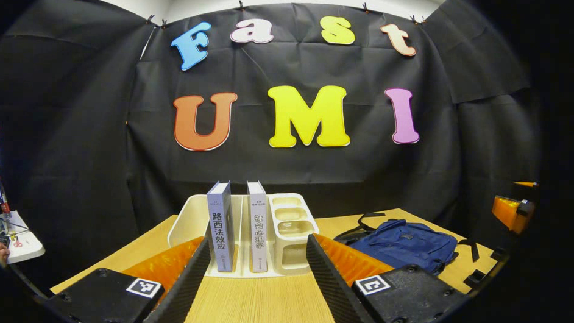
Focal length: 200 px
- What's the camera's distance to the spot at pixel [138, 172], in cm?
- The spot at pixel [138, 172] sits about 70.8 centimetres away.
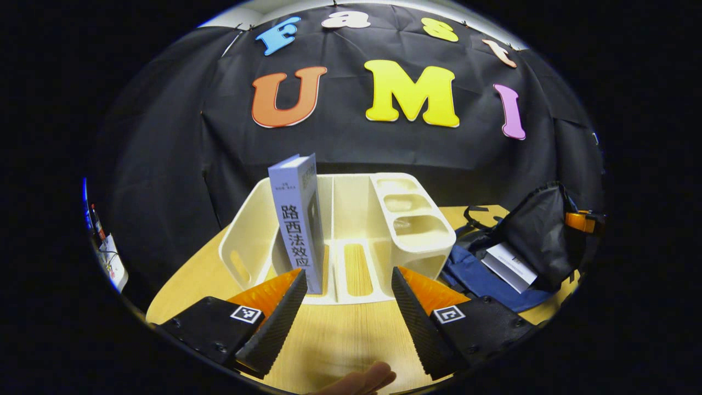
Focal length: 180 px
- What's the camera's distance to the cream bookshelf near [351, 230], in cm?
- The cream bookshelf near [351, 230] sits about 40.6 centimetres away.
